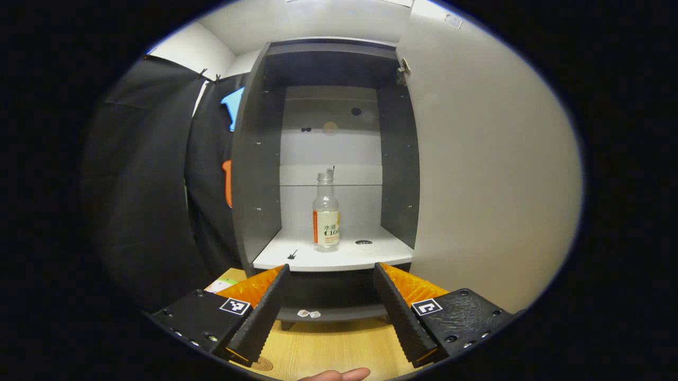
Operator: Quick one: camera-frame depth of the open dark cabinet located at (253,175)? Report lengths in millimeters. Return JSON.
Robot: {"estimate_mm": 323}
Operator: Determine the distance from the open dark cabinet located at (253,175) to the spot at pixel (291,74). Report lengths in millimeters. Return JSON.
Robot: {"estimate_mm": 396}
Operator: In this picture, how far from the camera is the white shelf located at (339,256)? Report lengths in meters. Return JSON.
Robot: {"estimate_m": 0.330}
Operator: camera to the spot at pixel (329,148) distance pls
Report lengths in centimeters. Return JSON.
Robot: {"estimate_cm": 54.7}
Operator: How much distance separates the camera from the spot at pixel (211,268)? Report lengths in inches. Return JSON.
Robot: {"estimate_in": 27.1}
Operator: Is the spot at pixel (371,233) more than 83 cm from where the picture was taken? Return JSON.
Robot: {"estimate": false}
